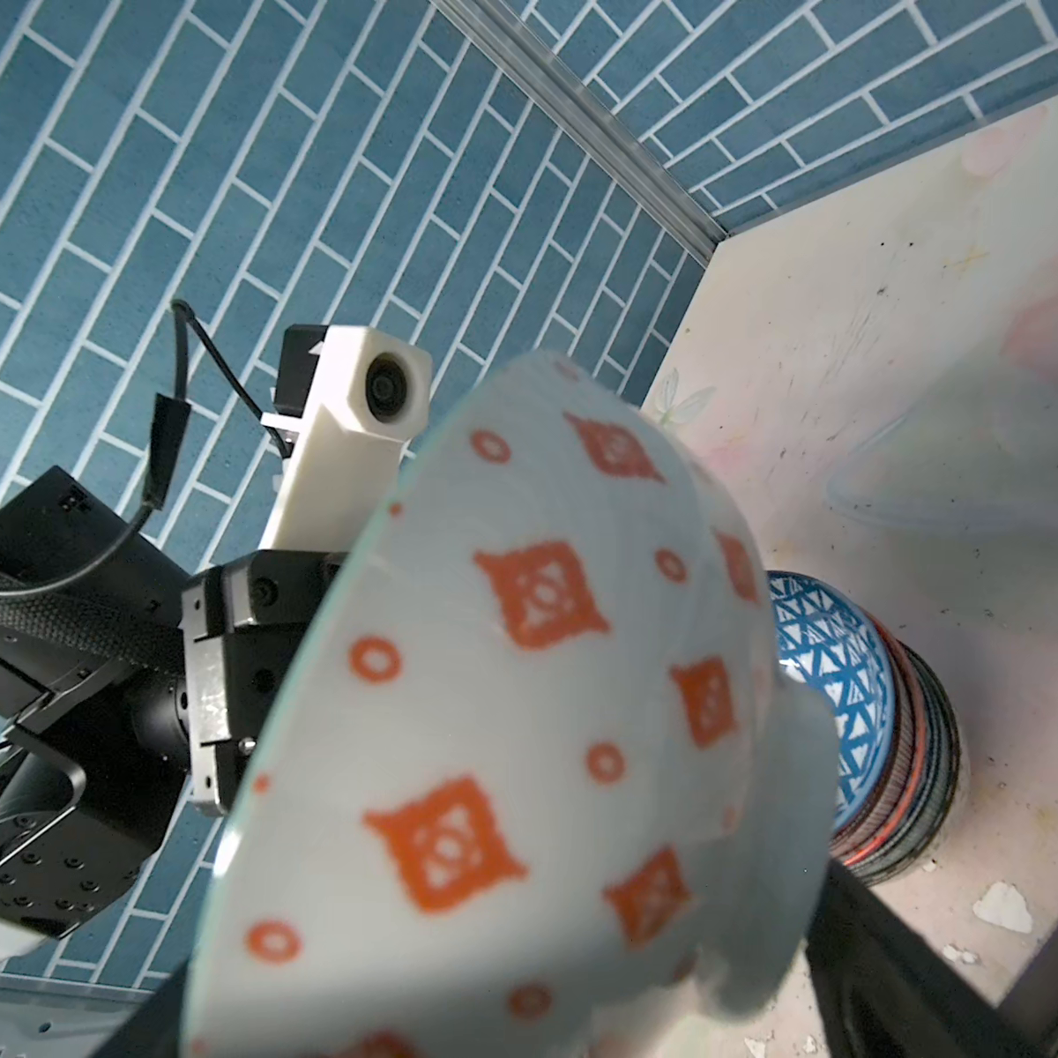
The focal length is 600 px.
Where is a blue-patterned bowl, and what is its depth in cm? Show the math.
Location: (834, 655)
Opposite edges: (808, 577), (874, 786)
Size in pixels = √((874 - 808)² + (786 - 577)²) = 219 px
Real size ≈ 8.0 cm
Depth = focal length · real size / size in pixels = 600 · 8.0 / 219 = 21.9 cm
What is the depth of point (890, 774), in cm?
21.4
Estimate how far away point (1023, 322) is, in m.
0.358
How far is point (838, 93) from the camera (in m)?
0.522
